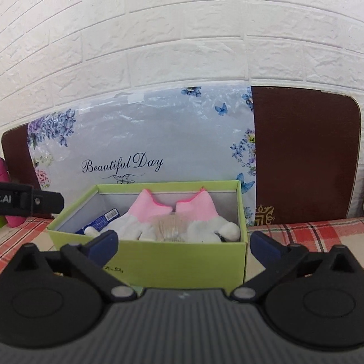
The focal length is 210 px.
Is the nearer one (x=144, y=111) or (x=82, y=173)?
(x=144, y=111)

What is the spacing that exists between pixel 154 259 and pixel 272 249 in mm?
165

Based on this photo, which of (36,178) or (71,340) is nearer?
(71,340)

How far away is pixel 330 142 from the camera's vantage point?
11.32 inches

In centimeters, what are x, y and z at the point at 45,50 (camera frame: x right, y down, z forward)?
(-31.0, -29.7, 32.4)

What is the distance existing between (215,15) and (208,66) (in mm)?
97

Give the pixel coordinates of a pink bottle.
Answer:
(0, 174)

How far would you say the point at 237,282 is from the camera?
226 millimetres

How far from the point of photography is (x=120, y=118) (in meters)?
0.338

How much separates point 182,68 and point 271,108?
15.8cm

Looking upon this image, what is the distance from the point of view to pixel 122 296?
0.055 meters

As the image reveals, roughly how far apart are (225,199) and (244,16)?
324 millimetres

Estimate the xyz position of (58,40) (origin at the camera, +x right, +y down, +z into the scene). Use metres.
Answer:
(-0.268, -0.305, 0.313)

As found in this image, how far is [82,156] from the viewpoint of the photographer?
0.378 meters

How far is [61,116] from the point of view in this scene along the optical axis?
358mm

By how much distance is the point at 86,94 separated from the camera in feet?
1.162

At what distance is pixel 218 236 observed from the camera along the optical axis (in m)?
0.279

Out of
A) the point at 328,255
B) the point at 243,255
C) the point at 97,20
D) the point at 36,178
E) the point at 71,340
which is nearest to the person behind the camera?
the point at 71,340

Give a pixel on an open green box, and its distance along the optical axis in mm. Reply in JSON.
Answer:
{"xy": [177, 263], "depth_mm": 224}

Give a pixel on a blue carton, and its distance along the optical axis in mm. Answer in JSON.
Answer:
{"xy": [101, 221], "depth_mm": 337}
